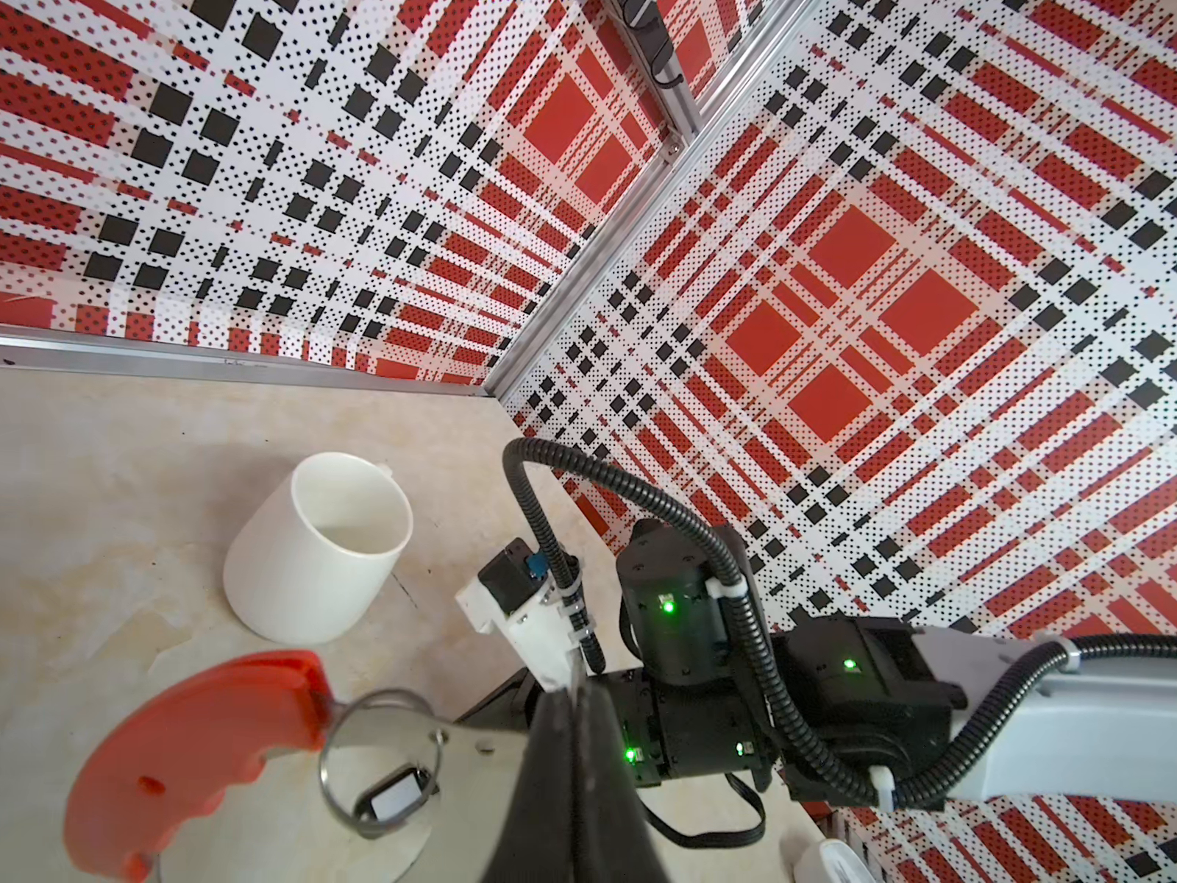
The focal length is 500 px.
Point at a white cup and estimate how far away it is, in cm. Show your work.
Location: (315, 553)
Edge pixels: (260, 507), (379, 590)
Span in pixels = sqrt((379 - 260)**2 + (590 - 507)**2) = 145 px
Real span ~ 8.5 cm
Distance = focal length * real span / span in pixels = 500 * 8.5 / 145 = 29.3 cm
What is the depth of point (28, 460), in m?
0.290
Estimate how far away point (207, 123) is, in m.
0.355
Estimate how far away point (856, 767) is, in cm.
23.4
